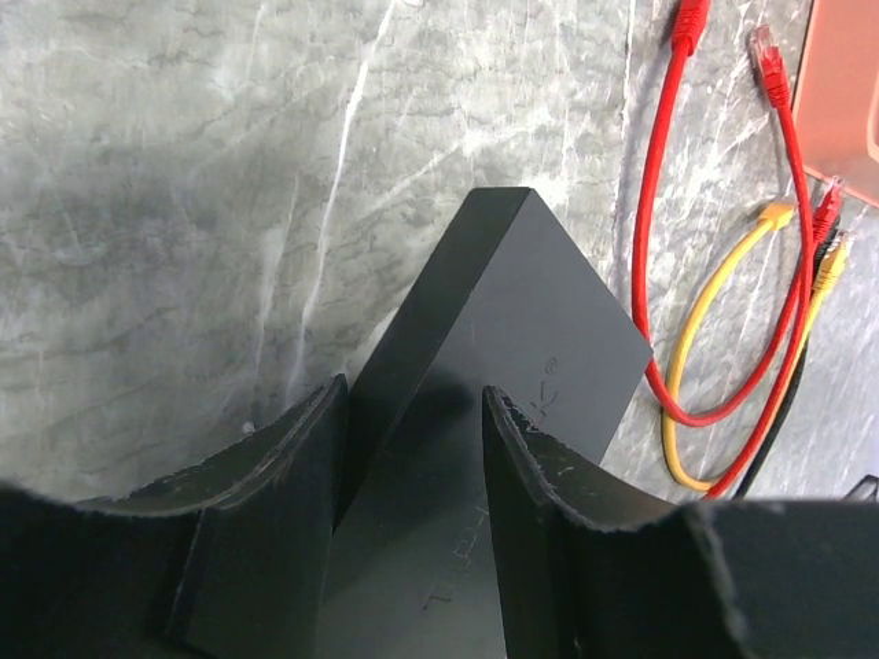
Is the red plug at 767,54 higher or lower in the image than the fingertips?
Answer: higher
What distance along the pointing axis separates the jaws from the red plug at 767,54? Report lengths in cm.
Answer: 19.9
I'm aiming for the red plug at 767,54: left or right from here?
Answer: right
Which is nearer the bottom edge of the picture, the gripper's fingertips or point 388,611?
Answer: point 388,611
